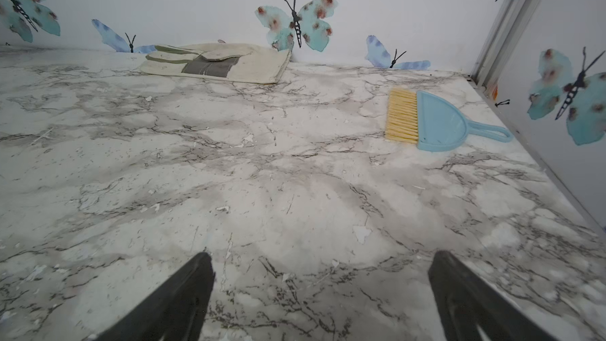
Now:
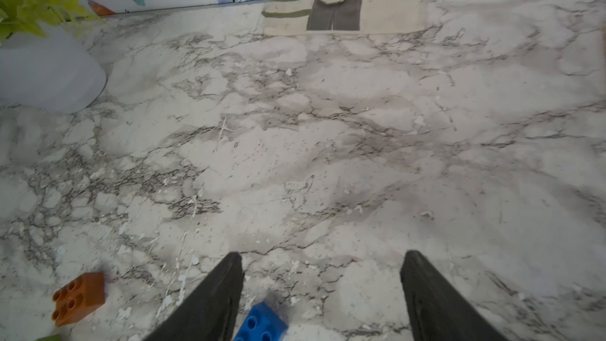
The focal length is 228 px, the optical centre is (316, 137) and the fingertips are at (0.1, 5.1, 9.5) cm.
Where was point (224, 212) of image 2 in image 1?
out of view
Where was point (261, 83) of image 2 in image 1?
[114, 104]
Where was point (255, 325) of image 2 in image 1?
out of view
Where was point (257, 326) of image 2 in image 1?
out of view
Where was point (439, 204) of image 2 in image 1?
[238, 200]
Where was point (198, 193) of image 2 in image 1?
out of view
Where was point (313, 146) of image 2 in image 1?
[138, 153]
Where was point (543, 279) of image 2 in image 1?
[309, 259]
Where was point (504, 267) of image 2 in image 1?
[278, 251]
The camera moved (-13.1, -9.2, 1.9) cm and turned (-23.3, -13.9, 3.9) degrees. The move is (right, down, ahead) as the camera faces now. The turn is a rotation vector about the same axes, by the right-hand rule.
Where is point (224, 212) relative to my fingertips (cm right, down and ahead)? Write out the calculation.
Match in image 1: out of view, so can't triangulate
Depth by eye ≈ 24.9 cm
Right of the camera ≈ -10.2 cm
Down from the camera ≈ 7.7 cm
Offset = (right, down, depth) - fingertips = (-10.2, 7.7, 24.9) - (0.1, 5.1, 9.5) = (-10.3, 2.6, 15.4) cm
Between the fingers? no
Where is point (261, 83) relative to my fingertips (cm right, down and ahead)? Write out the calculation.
Match in image 1: (114, 104)
Lens distortion: small
Without the rotation = (114, 104) rotated by (23.3, 13.9, -3.9) degrees = (174, 25)
Shift in x = 174 - 261 = -87 px
Pixels from centre = 174 - 316 = -142 px
Depth = (focal length * move right - pixels from centre * move ahead) / shift = (228 * (-13.1) - (-142) * 1.9) / (-87) = (-2986.8 - (-269.8)) / (-87) = -2717 / (-87) = 31.2 cm
Right of the camera ≈ -7.6 cm
Down from the camera ≈ -6.8 cm
Offset = (right, down, depth) - fingertips = (-7.6, -6.8, 31.2) - (0.1, 5.1, 9.5) = (-7.7, -11.9, 21.7) cm
Between the fingers? no
